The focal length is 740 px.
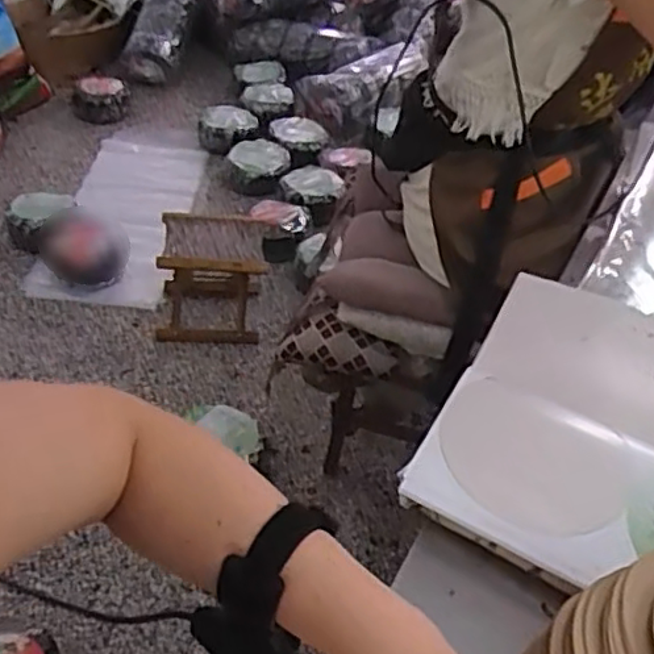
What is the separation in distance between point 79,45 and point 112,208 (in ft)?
2.673

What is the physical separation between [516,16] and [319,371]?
559mm

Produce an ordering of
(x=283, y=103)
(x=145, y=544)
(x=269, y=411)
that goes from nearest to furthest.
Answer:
(x=145, y=544) → (x=269, y=411) → (x=283, y=103)

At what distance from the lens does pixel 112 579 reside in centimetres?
129.6

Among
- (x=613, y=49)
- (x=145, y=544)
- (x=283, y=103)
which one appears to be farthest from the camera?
(x=283, y=103)

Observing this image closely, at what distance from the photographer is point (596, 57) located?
93.6 centimetres

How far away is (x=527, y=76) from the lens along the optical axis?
37.14 inches

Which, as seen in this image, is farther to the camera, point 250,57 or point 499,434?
point 250,57

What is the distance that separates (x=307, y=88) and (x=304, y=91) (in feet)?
0.051

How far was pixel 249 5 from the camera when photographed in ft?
8.102

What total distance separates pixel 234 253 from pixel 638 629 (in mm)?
1288

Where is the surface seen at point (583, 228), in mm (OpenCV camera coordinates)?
(332, -129, 1013)

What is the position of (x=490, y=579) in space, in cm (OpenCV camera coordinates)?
(13.4, 21.0, 63.8)

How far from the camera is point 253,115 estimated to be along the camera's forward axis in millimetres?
2359

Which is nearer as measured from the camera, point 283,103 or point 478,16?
point 478,16

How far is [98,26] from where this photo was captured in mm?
2615

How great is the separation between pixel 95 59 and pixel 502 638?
2.484 m

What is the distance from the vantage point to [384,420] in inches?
56.75

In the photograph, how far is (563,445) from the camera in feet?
2.288

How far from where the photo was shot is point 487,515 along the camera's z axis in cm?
63.6

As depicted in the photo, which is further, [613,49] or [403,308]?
[403,308]

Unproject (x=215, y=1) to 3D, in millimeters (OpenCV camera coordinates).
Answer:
(-388, -1122, 2540)

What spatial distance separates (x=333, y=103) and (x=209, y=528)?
212.0 cm
